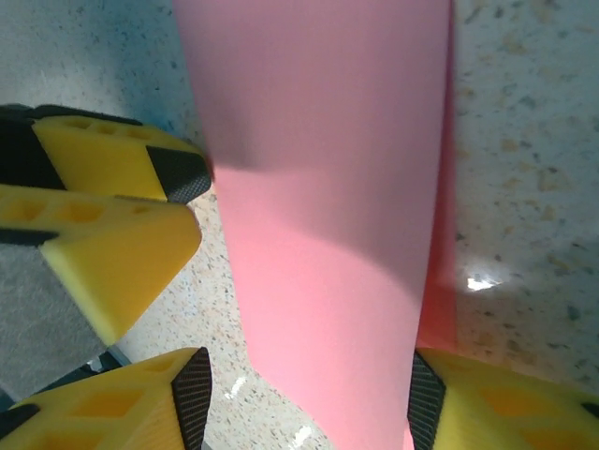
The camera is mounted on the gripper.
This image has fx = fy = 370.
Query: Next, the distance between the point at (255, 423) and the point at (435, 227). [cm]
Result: 17.7 centimetres
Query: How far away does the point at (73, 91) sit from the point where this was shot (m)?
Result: 0.237 metres
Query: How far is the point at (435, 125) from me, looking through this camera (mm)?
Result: 78 millimetres
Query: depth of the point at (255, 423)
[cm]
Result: 21.0 centimetres
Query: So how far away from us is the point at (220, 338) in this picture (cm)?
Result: 20.4 centimetres
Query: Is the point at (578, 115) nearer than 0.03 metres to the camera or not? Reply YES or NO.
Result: NO
